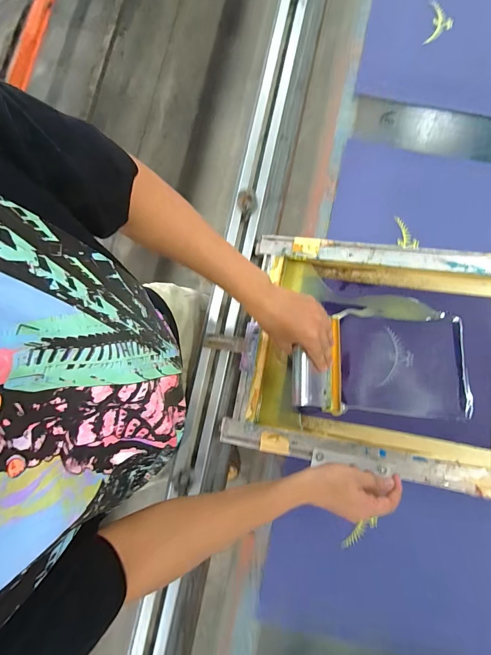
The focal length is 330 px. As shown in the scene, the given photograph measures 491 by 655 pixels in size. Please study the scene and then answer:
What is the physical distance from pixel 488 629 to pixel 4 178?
77.2 centimetres

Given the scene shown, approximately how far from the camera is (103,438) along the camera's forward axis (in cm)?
33.7

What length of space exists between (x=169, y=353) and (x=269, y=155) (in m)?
0.457

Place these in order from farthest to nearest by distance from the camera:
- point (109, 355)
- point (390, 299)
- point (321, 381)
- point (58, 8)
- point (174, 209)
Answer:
point (58, 8), point (390, 299), point (321, 381), point (174, 209), point (109, 355)

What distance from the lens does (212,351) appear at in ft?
2.001

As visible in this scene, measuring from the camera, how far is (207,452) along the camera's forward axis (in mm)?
581

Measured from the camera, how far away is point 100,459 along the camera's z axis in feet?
1.136

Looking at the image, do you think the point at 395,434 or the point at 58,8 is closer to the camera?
the point at 395,434

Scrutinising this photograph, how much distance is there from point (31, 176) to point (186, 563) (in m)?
0.400

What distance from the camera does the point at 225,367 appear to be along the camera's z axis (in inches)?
23.84

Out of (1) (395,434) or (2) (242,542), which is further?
(2) (242,542)

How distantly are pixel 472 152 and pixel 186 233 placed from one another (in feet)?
2.036

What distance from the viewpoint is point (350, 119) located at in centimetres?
66.6

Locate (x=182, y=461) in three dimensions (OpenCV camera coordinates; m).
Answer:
(-0.104, 0.228, 0.570)

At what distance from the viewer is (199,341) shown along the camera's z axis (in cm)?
60.6

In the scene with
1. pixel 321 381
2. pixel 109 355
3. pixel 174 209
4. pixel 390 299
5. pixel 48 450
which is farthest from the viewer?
pixel 390 299

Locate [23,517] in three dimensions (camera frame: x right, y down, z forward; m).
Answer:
(-0.147, 0.128, 0.236)

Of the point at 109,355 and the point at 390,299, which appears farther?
the point at 390,299

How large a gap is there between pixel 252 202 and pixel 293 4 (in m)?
0.453

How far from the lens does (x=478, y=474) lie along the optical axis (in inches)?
17.91

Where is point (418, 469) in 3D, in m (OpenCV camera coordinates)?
(0.263, 0.215, 0.473)

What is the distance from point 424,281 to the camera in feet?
1.797

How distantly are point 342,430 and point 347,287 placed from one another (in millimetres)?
250
